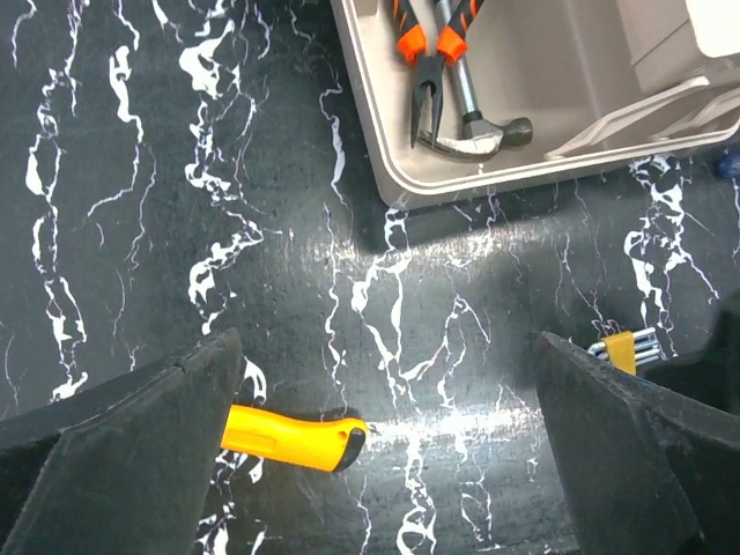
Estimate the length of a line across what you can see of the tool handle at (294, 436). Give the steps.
Actual size ≈ 2.8 cm
Edges: (291, 463), (296, 419)
Apparent size = √((296 − 291)² + (463 − 419)²) = 44 px
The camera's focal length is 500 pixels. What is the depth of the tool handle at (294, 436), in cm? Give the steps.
Depth = focal length × actual size ÷ apparent size = 500 × 2.8 ÷ 44 = 31.8 cm
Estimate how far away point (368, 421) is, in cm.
34.1
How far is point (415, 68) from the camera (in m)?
0.35
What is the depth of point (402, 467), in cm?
34.2
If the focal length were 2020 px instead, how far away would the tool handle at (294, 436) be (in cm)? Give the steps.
Depth = focal length × actual size ÷ apparent size = 2020 × 2.8 ÷ 44 = 128.5 cm
